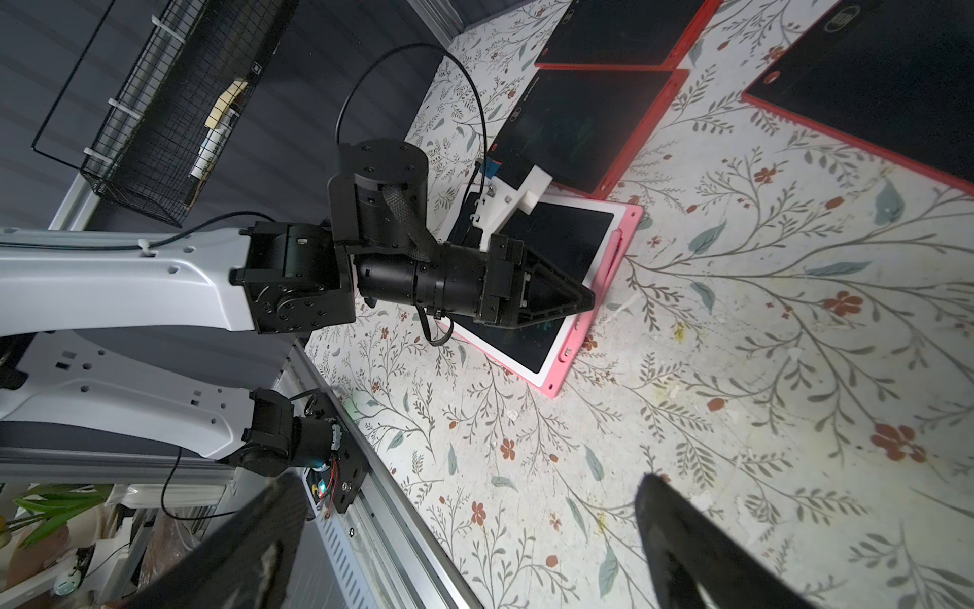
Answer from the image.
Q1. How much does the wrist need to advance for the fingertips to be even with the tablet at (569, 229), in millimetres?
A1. ~294mm.

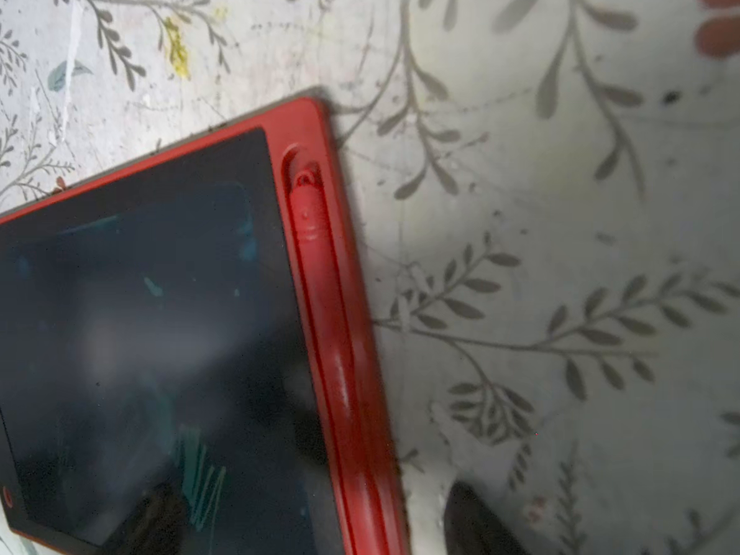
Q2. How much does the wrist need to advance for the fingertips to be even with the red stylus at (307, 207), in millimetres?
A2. ~27mm.

